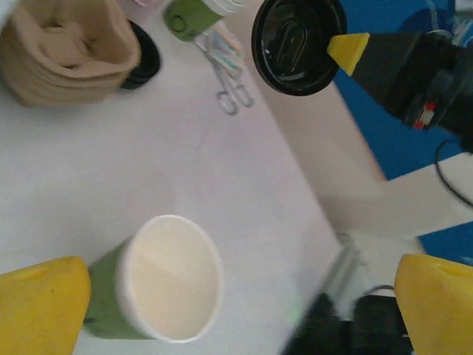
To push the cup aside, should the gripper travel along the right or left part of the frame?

left

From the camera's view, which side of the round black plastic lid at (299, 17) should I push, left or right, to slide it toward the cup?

right

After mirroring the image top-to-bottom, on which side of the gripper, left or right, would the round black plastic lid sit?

right

